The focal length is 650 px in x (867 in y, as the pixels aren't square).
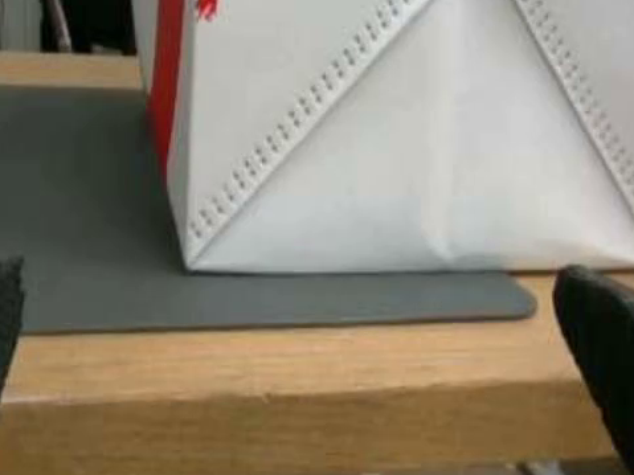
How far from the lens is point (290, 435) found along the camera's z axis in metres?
0.172

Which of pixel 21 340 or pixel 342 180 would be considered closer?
pixel 21 340

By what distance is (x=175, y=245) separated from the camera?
0.247 metres

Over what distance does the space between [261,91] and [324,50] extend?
2.4 cm

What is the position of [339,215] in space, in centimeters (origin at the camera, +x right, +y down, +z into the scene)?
(0.7, -0.6, 23.4)

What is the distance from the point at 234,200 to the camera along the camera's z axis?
22.1 centimetres

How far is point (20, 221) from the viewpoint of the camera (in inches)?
9.94

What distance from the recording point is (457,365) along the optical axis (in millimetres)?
192

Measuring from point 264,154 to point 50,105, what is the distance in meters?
0.311

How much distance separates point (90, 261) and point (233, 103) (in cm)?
6.8

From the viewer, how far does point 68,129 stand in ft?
1.318

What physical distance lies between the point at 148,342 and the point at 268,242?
58 millimetres

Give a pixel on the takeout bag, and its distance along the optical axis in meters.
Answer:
[416,39], 0.229 meters

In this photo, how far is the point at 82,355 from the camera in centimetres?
17.4

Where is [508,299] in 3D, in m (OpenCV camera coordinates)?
(0.065, 0.016, 0.231)

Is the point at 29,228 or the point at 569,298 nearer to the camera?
the point at 569,298

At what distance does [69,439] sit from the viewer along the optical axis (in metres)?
0.156

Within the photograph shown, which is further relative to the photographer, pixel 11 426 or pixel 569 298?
pixel 11 426
